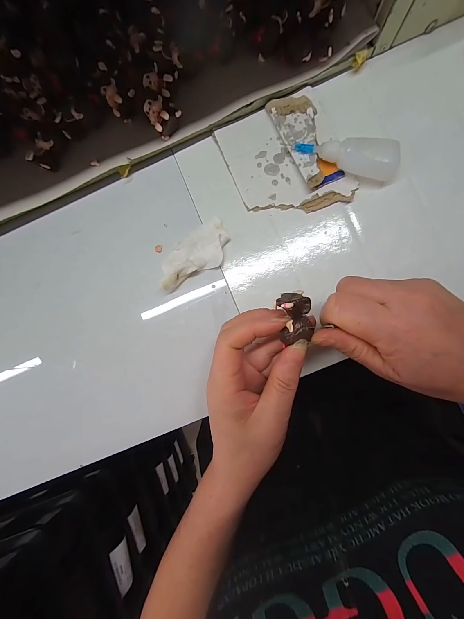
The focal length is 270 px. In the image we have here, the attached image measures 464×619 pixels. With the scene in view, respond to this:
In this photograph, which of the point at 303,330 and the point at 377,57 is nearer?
the point at 303,330

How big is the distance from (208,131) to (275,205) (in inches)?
3.94

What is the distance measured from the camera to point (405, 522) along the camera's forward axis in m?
0.17

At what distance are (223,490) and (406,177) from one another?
31.8cm

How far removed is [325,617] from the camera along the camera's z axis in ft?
0.51

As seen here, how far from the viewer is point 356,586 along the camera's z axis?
0.536 feet

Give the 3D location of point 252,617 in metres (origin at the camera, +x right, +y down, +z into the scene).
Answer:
(0.013, 0.192, 0.168)

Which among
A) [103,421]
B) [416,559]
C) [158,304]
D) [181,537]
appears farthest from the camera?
[158,304]

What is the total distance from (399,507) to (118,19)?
0.46m

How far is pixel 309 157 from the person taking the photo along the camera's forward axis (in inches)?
9.80

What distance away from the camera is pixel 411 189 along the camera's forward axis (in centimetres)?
25.4

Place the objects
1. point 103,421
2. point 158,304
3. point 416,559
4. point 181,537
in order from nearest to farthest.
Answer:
point 416,559
point 181,537
point 103,421
point 158,304

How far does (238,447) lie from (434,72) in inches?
14.90

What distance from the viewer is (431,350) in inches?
6.48

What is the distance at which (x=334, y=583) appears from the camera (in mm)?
168

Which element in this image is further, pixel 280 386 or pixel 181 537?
pixel 181 537

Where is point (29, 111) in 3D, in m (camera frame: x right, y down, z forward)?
(-0.185, -0.180, 0.246)

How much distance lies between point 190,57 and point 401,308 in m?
0.28

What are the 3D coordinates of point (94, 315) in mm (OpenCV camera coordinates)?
(-253, 12, 494)

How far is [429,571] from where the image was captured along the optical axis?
0.15 m

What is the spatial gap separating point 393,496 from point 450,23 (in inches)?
16.44

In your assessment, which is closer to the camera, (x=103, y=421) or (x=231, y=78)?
(x=231, y=78)

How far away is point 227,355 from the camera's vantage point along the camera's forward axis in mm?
186
